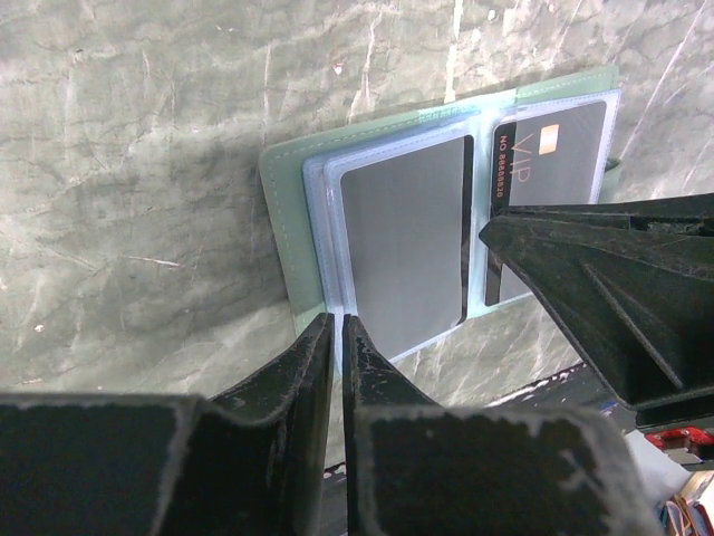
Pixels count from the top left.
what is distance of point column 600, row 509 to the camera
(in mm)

30 millimetres

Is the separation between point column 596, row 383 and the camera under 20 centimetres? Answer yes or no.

no

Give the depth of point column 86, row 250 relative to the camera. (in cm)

12.3 centimetres

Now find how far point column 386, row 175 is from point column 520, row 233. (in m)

0.051 metres

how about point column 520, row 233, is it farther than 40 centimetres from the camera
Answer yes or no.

no

